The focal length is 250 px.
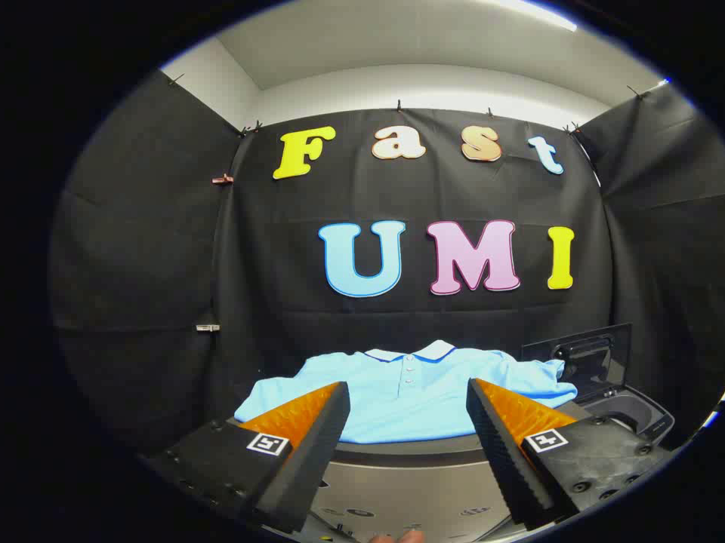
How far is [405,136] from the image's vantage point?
95.5 centimetres

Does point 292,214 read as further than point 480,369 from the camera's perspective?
Yes

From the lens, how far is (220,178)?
0.917 m

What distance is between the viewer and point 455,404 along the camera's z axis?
0.209 metres

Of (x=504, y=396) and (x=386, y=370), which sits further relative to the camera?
(x=386, y=370)

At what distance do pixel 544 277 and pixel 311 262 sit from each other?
94.1 cm

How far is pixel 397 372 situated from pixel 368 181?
85.1cm

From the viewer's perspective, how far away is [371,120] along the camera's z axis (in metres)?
0.981

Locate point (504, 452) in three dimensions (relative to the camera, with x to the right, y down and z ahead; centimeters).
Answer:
(4.8, 7.8, 5.6)

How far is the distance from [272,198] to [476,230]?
85.4cm

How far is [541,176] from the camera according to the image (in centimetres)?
85.3

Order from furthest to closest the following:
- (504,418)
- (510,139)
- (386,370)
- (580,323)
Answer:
(510,139) > (580,323) > (386,370) > (504,418)

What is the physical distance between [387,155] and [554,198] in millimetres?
796

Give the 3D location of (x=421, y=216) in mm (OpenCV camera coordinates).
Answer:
(219, -248, 916)

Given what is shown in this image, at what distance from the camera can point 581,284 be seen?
2.517 ft

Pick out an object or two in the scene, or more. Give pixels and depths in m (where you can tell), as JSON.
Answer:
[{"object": "light blue polo shirt", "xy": [407, 396], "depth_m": 0.253}, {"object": "washing machine", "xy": [411, 452]}]

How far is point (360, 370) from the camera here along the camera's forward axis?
36.0cm

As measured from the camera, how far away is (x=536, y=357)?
1.258ft
